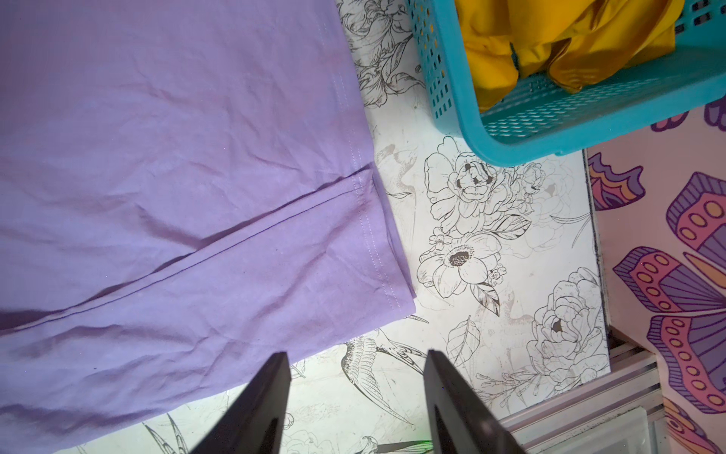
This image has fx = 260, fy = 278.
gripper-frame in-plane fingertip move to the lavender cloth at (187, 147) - left 15.4 centimetres / up 4.2 centimetres
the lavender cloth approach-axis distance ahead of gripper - 16.9 centimetres
